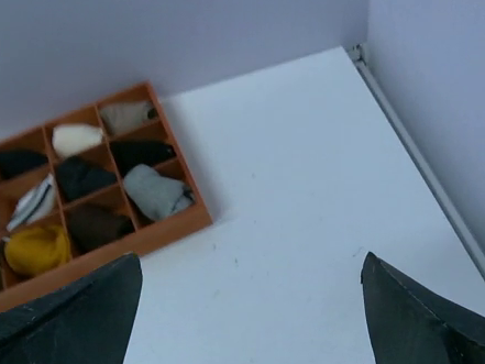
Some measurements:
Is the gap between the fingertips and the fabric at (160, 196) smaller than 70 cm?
Yes
